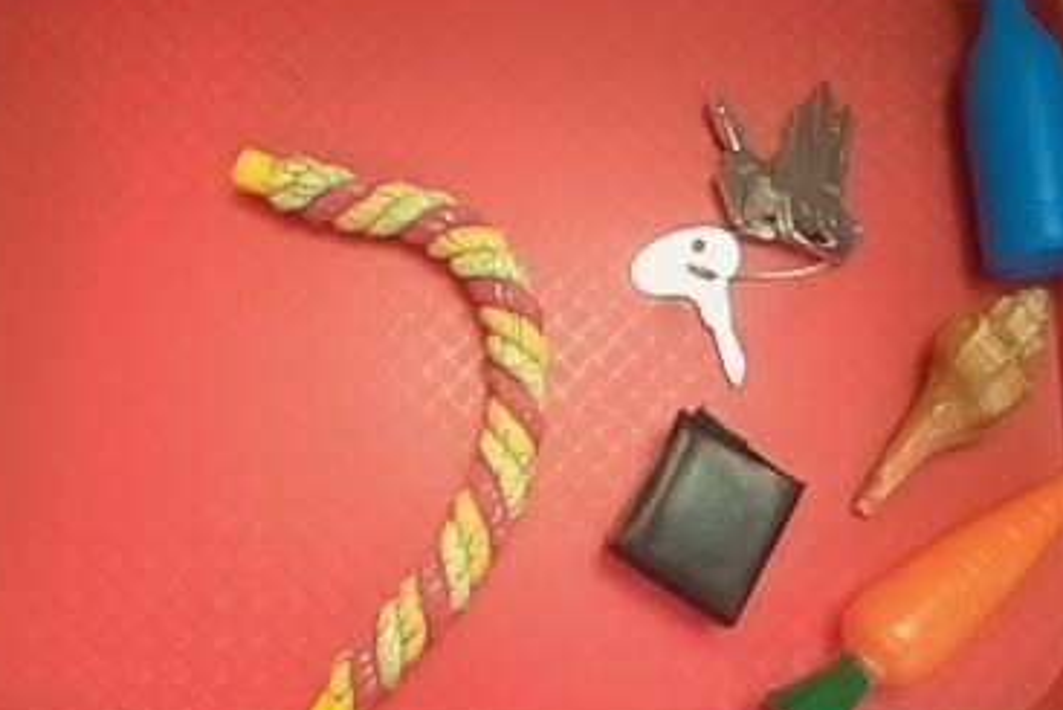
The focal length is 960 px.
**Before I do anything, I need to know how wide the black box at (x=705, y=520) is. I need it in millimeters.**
41mm

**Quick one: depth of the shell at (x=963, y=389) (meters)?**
0.284m

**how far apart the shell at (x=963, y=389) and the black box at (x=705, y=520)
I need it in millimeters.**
91mm

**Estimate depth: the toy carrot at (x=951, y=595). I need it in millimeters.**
279mm

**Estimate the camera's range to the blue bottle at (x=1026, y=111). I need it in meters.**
0.292m

